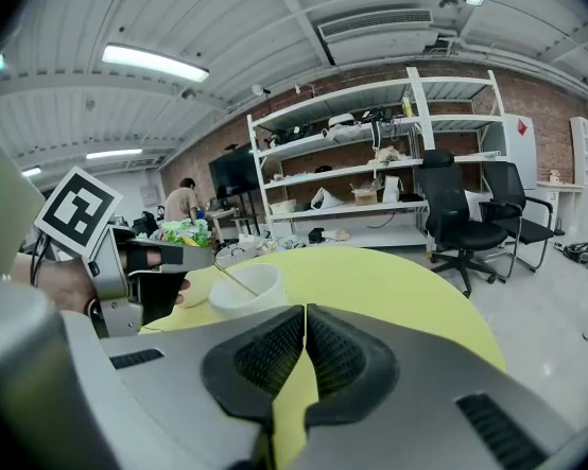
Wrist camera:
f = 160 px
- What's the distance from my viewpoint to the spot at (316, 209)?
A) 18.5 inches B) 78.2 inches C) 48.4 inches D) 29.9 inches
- B
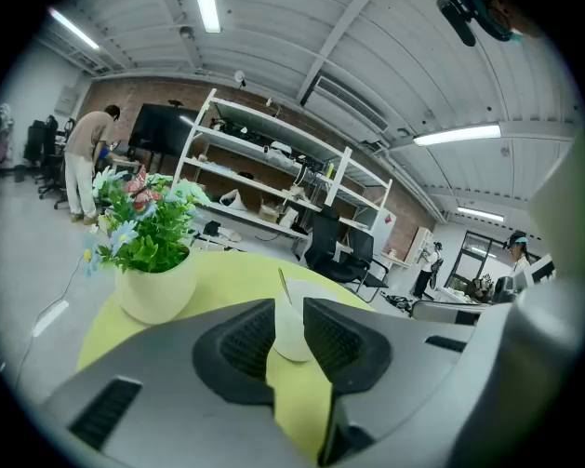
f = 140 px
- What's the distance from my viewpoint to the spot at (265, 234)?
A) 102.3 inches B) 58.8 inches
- A
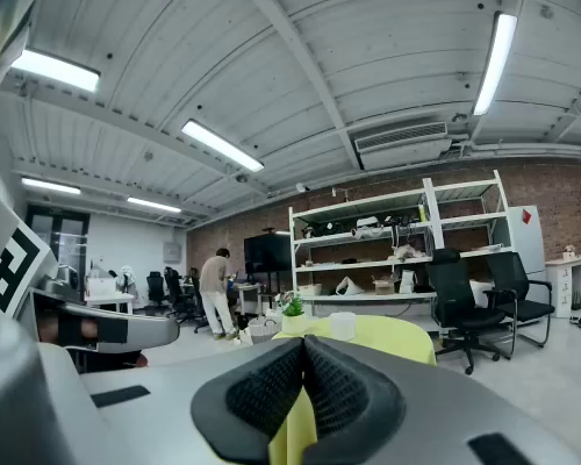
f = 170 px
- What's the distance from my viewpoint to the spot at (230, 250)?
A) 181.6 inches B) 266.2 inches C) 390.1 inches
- A
